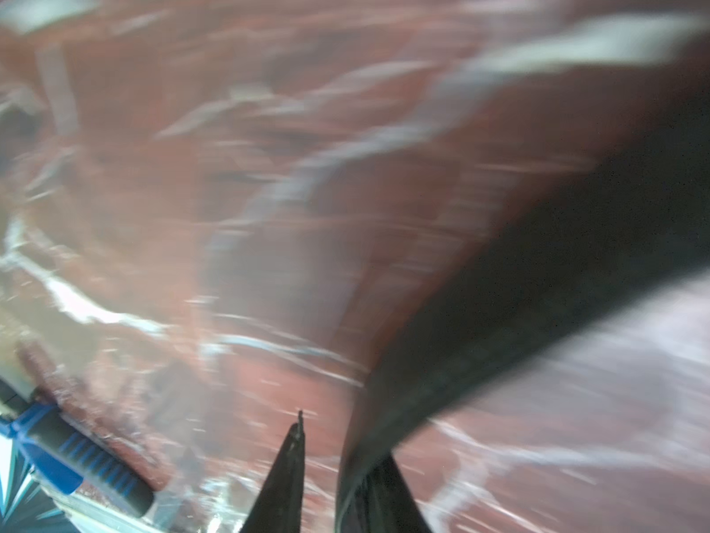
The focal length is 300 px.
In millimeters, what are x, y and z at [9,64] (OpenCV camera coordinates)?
(-105, -58, 83)

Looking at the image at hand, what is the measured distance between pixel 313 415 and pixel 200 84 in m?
0.112

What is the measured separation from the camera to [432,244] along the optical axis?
7.4 centimetres

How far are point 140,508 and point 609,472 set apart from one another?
0.286 meters

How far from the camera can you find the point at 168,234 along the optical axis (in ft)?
0.317

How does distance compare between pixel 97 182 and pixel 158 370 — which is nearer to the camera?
pixel 97 182

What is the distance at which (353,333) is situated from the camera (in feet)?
0.309

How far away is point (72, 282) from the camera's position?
5.04 inches

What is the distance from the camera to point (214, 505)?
20.5 centimetres

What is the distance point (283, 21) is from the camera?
6.0 cm

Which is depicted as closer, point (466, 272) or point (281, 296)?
point (466, 272)

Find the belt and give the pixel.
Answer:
[551, 276]

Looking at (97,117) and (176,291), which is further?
(176,291)

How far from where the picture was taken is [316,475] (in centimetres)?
14.2

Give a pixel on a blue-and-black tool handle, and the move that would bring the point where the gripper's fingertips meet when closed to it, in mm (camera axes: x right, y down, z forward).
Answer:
(67, 452), offset (-191, 70, 96)

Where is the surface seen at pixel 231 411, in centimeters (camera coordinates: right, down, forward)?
(-6.0, 6.5, 13.9)

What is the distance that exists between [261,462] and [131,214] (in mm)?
129

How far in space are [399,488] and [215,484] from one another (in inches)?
6.92

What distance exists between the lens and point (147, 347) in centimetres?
13.4
